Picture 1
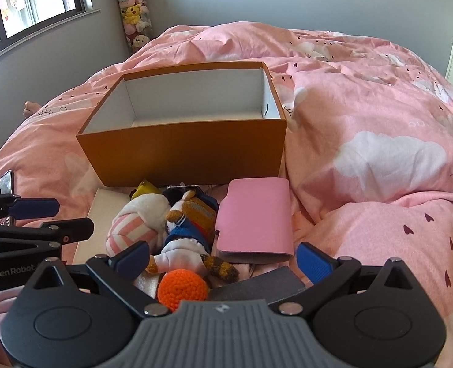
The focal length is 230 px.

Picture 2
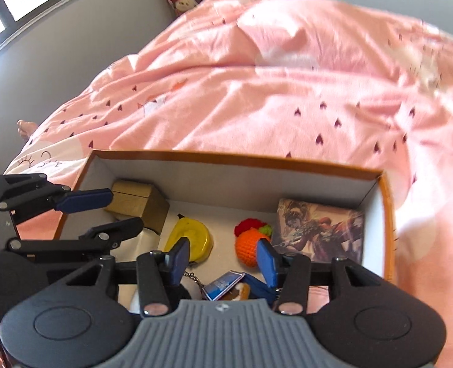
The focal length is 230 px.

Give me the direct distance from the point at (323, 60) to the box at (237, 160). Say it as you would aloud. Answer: Thirty-four centimetres
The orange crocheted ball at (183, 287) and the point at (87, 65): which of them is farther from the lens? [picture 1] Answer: The point at (87, 65)
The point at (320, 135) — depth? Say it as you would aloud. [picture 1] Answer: Thirty-four centimetres
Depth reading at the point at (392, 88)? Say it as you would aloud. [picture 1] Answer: Thirty-eight centimetres
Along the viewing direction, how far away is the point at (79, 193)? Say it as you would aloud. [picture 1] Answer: Thirty-three centimetres
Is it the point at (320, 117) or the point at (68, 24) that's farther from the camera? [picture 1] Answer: The point at (68, 24)
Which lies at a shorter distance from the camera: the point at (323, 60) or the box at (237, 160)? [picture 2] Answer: The box at (237, 160)
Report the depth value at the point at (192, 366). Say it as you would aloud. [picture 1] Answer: Four centimetres
